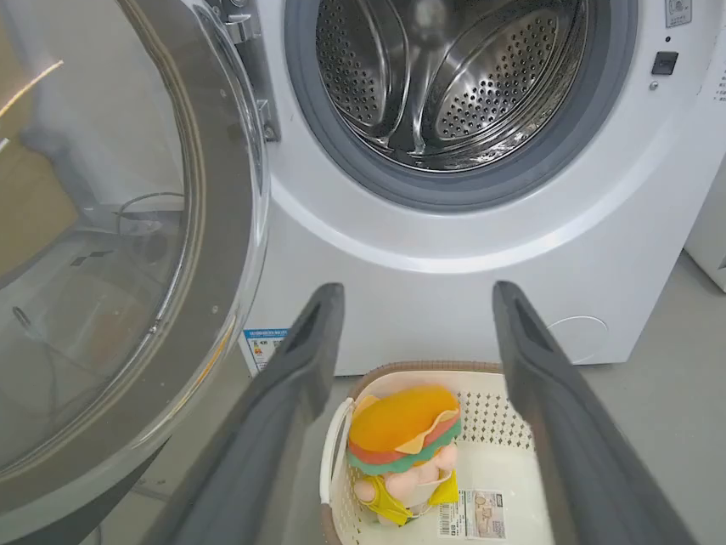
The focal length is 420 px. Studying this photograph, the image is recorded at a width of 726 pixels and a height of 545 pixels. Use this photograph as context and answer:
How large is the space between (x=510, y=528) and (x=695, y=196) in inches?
18.28

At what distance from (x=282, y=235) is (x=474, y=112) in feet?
1.456

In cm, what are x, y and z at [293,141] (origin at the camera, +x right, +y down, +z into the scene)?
(-7.5, -14.2, 46.3)

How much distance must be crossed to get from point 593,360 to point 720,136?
0.377 metres

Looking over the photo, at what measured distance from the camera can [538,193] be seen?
1.554 feet

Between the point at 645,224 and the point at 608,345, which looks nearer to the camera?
the point at 645,224

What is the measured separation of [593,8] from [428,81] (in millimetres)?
411

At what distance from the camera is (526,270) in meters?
0.521

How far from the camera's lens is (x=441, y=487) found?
1.626 feet

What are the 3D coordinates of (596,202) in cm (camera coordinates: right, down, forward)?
(28.4, -8.6, 47.1)

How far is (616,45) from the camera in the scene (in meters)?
0.369

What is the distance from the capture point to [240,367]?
2.436 ft

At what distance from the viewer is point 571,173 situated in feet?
1.491

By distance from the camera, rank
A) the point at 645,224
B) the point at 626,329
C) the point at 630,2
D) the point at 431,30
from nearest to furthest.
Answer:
the point at 630,2 → the point at 645,224 → the point at 626,329 → the point at 431,30

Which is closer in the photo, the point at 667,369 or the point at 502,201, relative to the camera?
the point at 502,201

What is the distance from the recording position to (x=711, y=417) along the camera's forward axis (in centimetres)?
56.4

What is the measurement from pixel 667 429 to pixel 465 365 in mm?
355

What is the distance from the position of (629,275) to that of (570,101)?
25.2cm

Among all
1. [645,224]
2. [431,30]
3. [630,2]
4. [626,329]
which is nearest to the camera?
[630,2]

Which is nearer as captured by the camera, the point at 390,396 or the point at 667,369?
the point at 390,396

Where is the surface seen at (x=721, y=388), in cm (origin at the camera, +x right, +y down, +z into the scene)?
(59.2, 19.6, 59.9)

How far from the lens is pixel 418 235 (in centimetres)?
51.9

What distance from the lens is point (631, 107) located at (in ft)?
1.324
